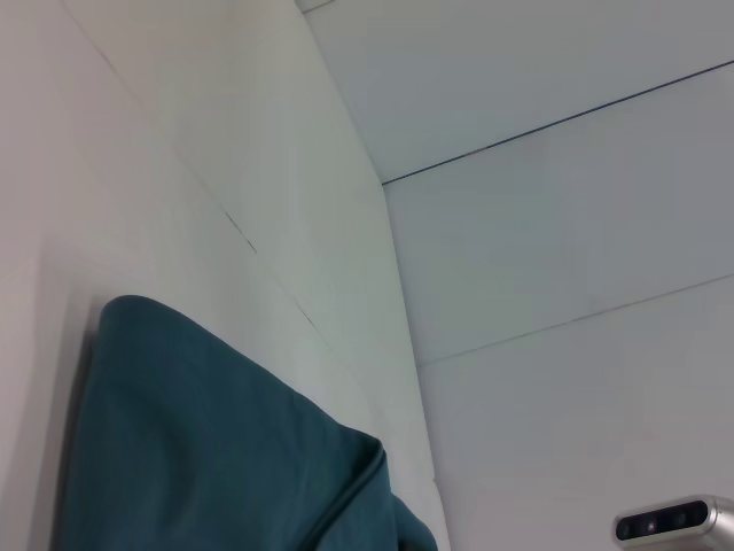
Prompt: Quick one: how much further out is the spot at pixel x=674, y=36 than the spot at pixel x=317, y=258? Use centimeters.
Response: About 41.0 cm further away.

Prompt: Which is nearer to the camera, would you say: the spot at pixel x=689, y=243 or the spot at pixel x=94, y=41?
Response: The closer one is the spot at pixel x=94, y=41.

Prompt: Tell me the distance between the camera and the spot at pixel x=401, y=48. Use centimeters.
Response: 107.1 cm from the camera.

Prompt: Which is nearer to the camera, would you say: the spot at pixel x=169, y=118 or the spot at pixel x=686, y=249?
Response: The spot at pixel x=169, y=118 is closest.

